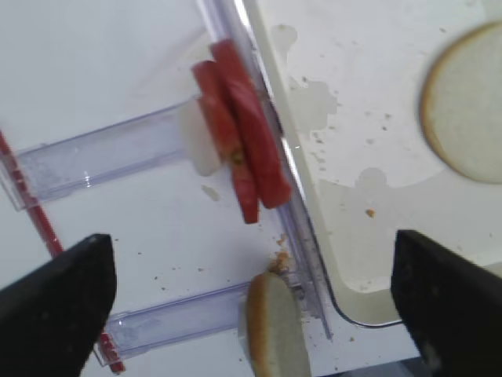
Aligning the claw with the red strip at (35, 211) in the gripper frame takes 0.15 m left and 0.06 m down.
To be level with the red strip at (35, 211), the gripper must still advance 0.14 m.
